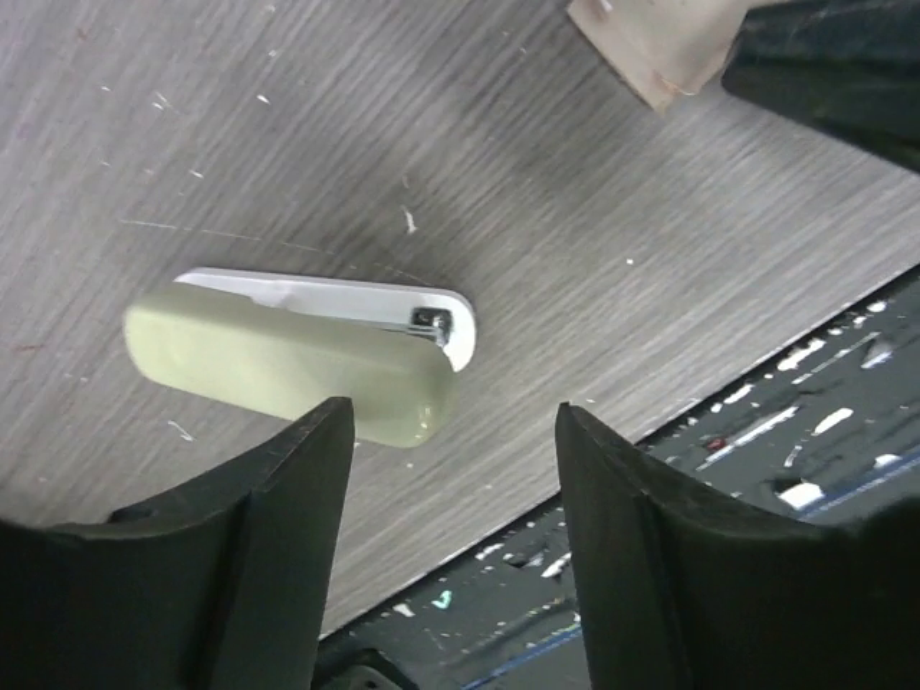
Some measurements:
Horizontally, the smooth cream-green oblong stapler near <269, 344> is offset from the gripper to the left.
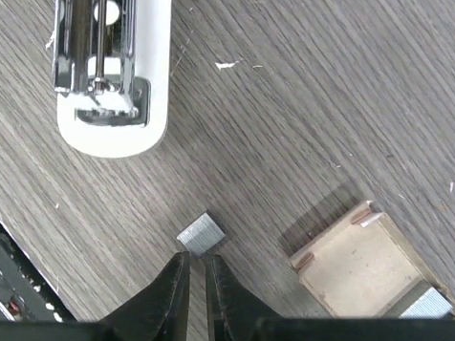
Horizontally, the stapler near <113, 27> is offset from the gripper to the left.
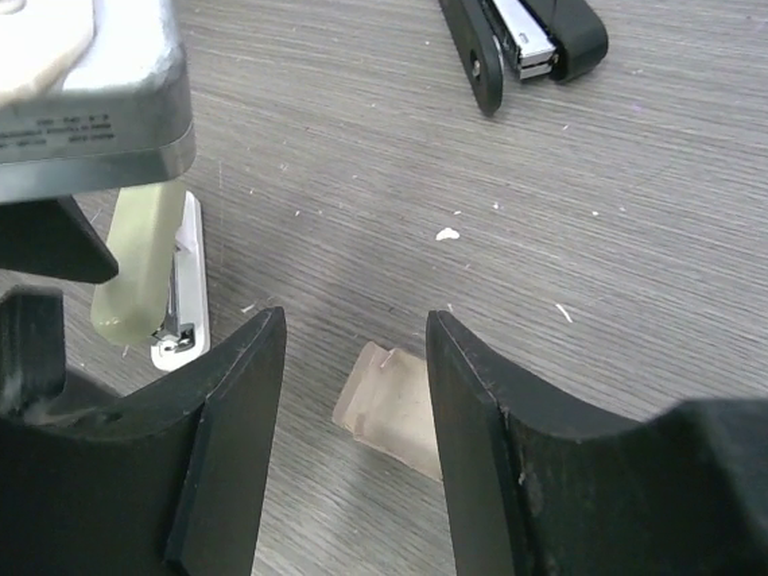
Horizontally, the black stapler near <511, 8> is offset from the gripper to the right.
